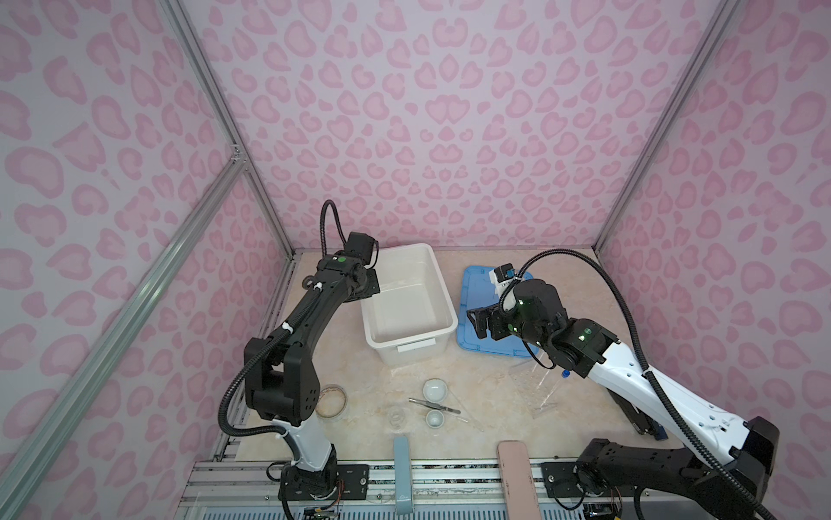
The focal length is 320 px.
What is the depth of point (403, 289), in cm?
109.1
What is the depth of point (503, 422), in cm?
83.8
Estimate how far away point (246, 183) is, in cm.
99.6
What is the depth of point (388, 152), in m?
0.980
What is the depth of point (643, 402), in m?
0.463
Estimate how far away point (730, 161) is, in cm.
73.6
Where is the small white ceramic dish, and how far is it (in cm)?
(435, 418), 83.2 cm
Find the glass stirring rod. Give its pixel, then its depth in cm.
(455, 396), 88.0 cm
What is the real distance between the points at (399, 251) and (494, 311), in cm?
44.1
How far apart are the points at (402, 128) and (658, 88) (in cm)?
67.9
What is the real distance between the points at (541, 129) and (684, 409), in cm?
78.1
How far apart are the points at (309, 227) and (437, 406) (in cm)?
77.2
